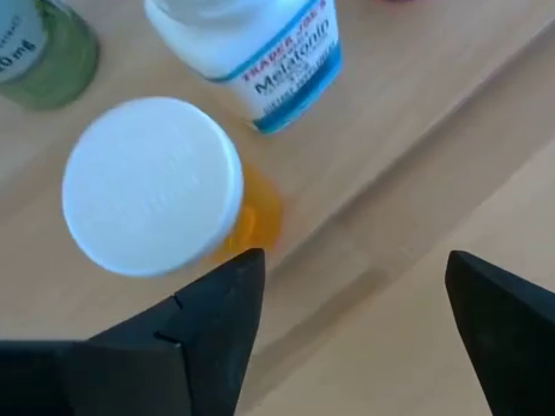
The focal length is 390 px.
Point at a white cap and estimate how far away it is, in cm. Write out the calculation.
Position in the image: (157, 188)
Edges: (68, 227), (233, 144)
Span in pixels = √((233 − 68)² + (227 − 144)²) = 185 px
Physical span ≈ 4.4 cm
Distance = focal length × physical span ÷ span in pixels = 390 × 4.4 ÷ 185 = 9.3 cm
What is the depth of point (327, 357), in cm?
19.1
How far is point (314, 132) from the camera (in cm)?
15.8
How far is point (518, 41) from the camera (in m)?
0.155
